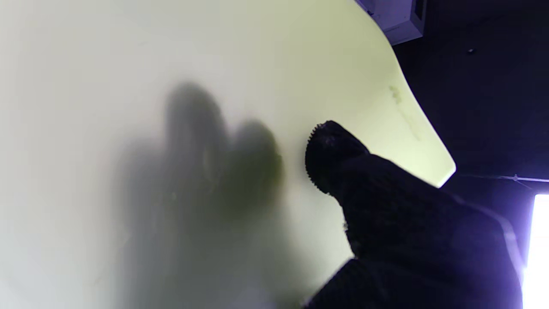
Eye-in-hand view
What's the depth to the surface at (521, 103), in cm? 157.6 centimeters
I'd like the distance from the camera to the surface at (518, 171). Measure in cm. 154.4 centimeters
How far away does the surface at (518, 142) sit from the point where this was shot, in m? 1.560 meters
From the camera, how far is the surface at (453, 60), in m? 1.917 meters
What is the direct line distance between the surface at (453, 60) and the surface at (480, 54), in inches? 6.7 inches
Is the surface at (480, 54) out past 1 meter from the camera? yes
